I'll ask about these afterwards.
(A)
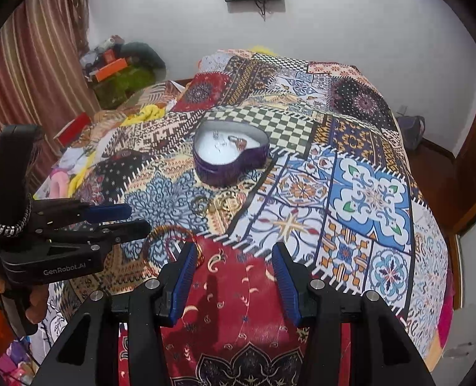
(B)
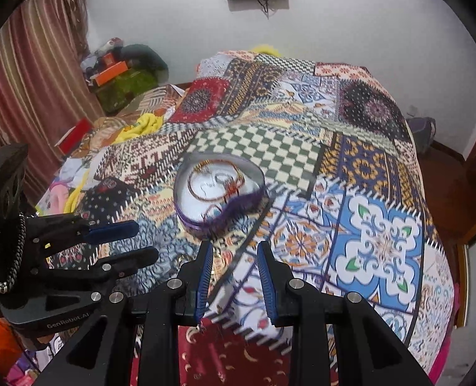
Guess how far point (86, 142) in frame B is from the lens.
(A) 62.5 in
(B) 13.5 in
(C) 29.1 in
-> (C) 29.1 in
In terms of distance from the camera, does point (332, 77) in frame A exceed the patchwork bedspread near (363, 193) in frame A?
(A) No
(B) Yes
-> (B) Yes
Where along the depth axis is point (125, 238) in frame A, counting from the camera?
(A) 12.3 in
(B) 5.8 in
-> (B) 5.8 in
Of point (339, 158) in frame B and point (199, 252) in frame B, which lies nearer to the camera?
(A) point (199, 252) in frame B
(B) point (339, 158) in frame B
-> (A) point (199, 252) in frame B
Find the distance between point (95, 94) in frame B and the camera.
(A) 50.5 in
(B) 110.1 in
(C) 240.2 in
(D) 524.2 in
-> (A) 50.5 in
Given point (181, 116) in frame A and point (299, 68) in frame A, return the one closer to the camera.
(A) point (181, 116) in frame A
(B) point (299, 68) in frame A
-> (A) point (181, 116) in frame A
